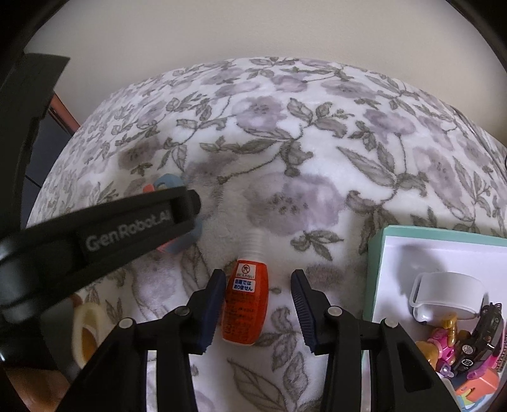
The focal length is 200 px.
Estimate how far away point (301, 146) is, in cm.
16.7
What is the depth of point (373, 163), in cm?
14.7
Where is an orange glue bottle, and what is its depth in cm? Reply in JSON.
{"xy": [246, 304], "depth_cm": 10.2}
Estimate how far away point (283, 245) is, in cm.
13.6
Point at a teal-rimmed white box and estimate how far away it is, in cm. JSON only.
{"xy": [376, 269], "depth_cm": 9.2}
